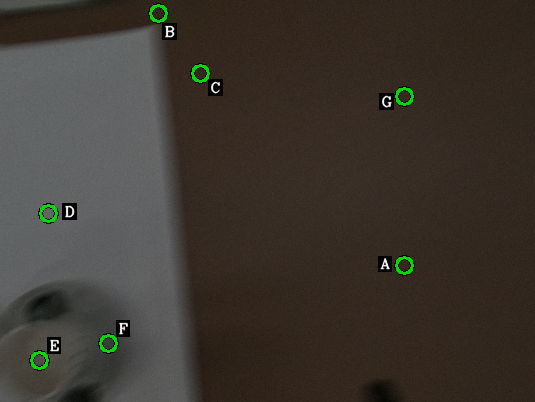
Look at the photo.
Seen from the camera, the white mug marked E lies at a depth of 60.1 centimetres.
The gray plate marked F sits 62.8 centimetres from the camera.
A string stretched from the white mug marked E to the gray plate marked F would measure 9.0 centimetres.
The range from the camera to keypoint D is 65.0 centimetres.
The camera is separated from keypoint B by 66.3 centimetres.
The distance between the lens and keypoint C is 65.7 centimetres.
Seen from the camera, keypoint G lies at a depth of 65.0 centimetres.
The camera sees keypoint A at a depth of 63.6 centimetres.
